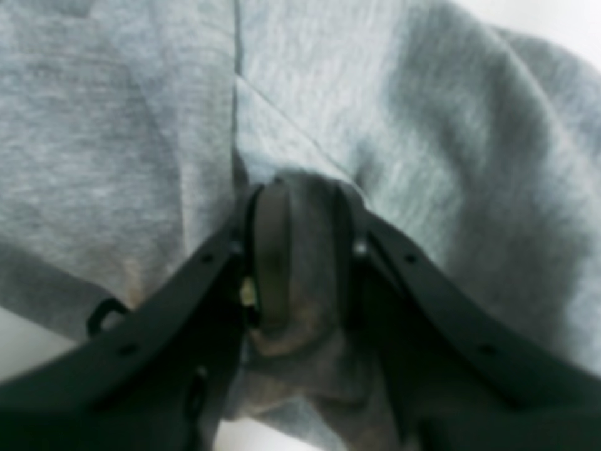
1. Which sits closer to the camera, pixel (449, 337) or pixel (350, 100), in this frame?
Pixel (449, 337)
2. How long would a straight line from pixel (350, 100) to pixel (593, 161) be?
7.4 cm
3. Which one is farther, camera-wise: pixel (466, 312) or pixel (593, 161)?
Pixel (593, 161)
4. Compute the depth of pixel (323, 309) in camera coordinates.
10.1 cm
